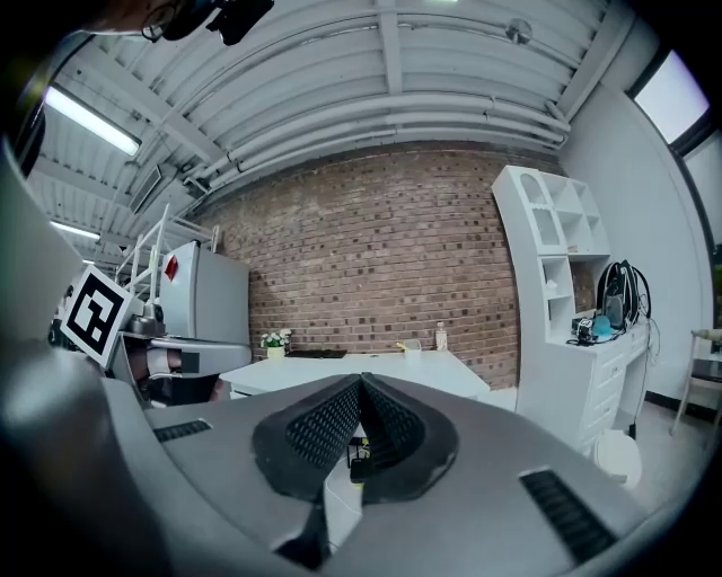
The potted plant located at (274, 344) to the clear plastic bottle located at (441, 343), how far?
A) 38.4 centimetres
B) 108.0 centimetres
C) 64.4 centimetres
B
